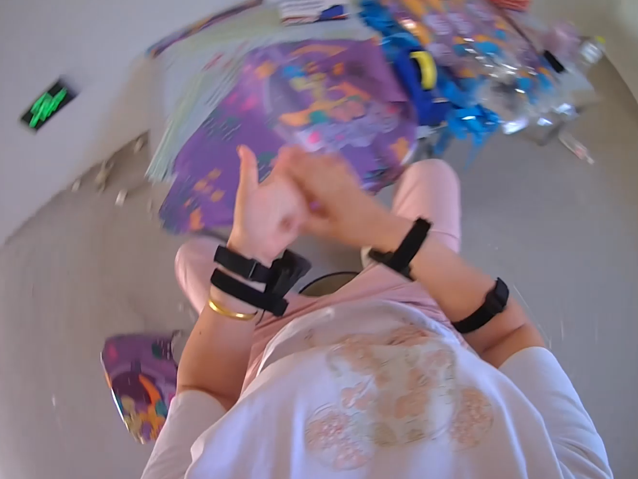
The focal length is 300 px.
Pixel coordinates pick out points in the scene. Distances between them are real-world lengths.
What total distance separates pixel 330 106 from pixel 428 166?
0.292 metres

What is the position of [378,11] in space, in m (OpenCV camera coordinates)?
(0.184, -0.762, 0.761)

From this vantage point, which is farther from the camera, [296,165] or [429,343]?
[296,165]

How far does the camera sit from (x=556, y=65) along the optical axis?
2.291ft

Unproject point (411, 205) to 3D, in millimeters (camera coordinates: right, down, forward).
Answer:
(182, -66, 566)

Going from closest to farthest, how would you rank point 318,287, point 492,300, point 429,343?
1. point 429,343
2. point 492,300
3. point 318,287

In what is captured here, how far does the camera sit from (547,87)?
594 mm

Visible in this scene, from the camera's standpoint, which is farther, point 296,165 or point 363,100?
point 363,100

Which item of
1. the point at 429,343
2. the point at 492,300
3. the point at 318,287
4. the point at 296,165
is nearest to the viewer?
the point at 429,343

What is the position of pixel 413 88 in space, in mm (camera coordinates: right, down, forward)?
(228, -369, 633)

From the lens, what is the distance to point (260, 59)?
0.711m

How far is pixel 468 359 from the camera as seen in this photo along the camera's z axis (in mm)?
202

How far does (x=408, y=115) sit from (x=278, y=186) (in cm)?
49.0

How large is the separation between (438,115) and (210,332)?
2.292 feet

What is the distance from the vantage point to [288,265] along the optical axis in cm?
36.6

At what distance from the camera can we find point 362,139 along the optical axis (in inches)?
26.16

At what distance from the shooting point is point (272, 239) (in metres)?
0.346

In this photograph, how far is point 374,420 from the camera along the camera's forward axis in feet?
0.591

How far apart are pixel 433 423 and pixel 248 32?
1.073m

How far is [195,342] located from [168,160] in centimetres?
58.5

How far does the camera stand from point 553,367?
0.209 metres

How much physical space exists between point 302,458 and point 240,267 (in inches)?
8.97

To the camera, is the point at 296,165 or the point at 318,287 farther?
the point at 318,287
